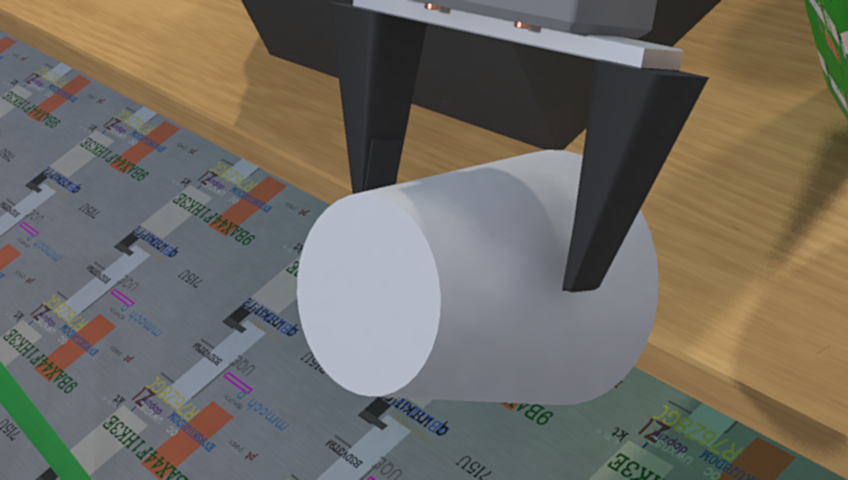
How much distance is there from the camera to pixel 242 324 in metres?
2.048

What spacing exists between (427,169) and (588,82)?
0.098 m

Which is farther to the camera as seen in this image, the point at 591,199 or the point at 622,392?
the point at 622,392

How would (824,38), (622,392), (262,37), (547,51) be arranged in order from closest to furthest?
(824,38), (547,51), (262,37), (622,392)

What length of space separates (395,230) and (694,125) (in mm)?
383

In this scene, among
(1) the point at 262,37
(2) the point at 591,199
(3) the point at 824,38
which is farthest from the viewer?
(1) the point at 262,37

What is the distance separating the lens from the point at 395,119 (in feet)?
1.608

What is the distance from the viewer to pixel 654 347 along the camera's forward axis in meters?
0.685

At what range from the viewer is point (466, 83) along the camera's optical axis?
0.827m

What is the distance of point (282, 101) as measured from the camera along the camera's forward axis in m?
0.946

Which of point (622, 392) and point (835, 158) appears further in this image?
point (622, 392)

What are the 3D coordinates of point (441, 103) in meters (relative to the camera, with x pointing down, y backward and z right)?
(-0.074, -0.864, 0.010)

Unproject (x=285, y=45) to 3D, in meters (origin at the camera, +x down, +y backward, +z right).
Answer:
(-0.118, -0.966, -0.084)

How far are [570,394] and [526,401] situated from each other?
14mm

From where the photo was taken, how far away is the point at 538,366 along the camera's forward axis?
1.490 ft

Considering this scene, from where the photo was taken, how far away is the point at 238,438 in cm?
188.7

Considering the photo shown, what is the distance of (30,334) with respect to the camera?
2212 mm

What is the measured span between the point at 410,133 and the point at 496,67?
0.309 ft

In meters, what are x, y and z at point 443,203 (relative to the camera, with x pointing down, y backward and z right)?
(-0.010, -0.437, 0.005)

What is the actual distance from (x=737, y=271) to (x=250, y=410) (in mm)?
1283

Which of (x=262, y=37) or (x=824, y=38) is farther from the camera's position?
(x=262, y=37)

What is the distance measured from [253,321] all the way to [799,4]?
1308mm

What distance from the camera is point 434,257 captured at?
42.2 cm
